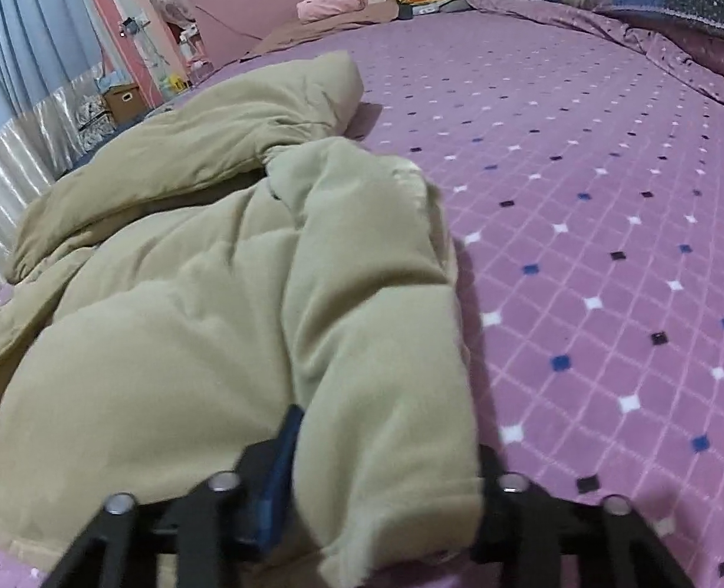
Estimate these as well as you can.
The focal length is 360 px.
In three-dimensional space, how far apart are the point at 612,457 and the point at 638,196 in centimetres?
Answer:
16.8 cm
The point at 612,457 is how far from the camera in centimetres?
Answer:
9.7 cm
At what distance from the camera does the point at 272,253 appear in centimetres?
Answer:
15.4 cm
